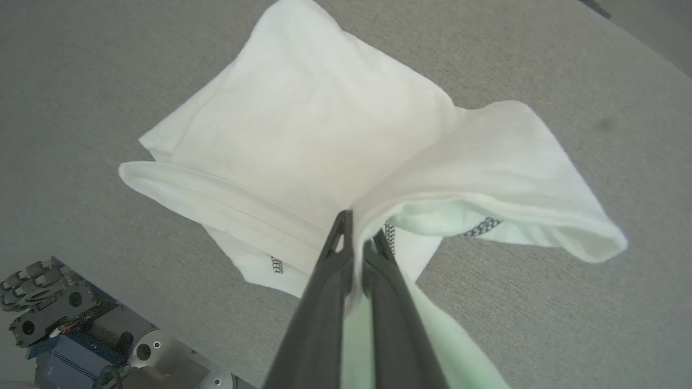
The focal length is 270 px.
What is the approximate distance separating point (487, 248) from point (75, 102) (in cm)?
36.1

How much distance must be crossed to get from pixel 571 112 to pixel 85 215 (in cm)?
42.2

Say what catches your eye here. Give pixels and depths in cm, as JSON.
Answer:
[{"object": "garment", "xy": [303, 124], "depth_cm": 20.7}]

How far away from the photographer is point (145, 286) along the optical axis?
0.689 ft

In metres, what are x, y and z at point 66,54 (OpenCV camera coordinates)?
(-0.241, -0.120, 0.214)

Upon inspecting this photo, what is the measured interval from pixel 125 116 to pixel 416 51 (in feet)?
0.814

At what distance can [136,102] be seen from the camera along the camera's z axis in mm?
212

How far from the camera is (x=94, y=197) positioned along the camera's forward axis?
209 millimetres

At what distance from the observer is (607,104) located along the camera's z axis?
234 millimetres

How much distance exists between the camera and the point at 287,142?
0.206m

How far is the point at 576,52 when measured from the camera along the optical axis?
24.0 centimetres

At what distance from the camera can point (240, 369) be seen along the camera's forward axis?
211 millimetres

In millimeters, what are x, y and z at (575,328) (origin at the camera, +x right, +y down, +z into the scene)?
(190, 112, 212)

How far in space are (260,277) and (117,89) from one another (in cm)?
19.6

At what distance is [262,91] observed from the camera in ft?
0.677
